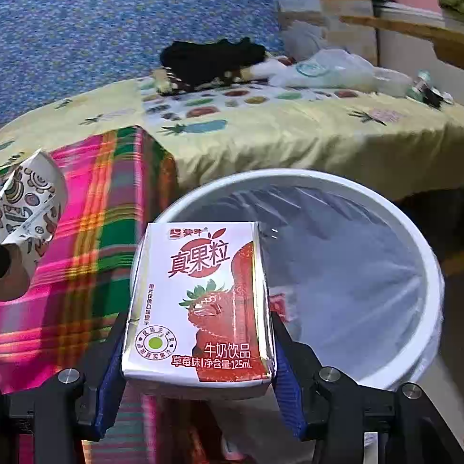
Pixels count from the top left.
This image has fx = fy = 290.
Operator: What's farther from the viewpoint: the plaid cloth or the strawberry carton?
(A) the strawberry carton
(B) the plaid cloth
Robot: (B) the plaid cloth
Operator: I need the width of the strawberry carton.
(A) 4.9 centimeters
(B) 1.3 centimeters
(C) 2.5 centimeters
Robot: (A) 4.9 centimeters
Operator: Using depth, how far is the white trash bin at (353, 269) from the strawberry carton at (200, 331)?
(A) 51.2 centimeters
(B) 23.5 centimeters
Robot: (B) 23.5 centimeters
